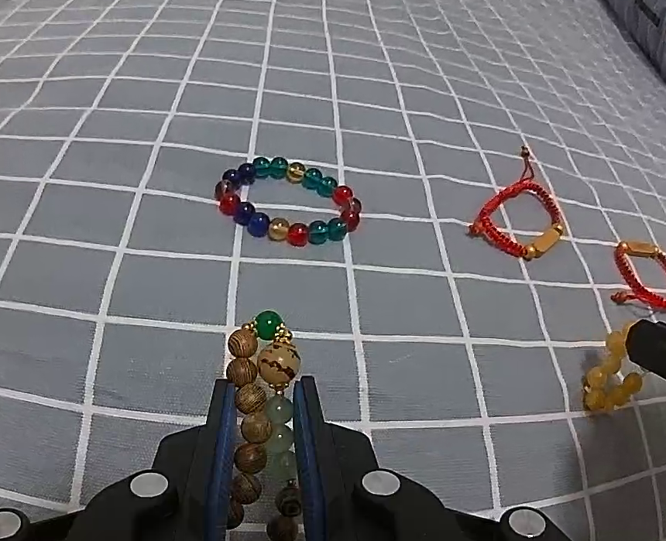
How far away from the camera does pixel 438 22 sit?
477mm

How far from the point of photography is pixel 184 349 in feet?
0.550

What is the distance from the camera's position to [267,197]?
23.1 centimetres

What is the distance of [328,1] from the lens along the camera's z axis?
437mm

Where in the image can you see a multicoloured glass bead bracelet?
(289, 200)

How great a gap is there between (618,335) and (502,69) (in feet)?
1.123

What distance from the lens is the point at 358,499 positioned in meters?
0.074

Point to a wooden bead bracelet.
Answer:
[252, 442]

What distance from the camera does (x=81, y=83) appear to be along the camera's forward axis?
0.858 ft

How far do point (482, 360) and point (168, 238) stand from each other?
0.479ft

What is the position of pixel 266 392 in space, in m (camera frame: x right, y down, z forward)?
(-0.017, 0.031, 0.119)

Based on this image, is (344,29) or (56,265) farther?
(344,29)

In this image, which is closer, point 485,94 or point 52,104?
point 52,104

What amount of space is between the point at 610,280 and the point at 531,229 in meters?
0.061

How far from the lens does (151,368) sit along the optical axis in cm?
15.9

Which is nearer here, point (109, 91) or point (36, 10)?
point (109, 91)

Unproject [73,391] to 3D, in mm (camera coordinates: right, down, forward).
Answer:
(-90, 43, 146)

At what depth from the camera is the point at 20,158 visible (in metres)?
0.207

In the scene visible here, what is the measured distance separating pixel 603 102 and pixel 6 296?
22.93 inches

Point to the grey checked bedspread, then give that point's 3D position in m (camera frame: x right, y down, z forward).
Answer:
[80,162], at (-0.128, -0.057, 0.215)
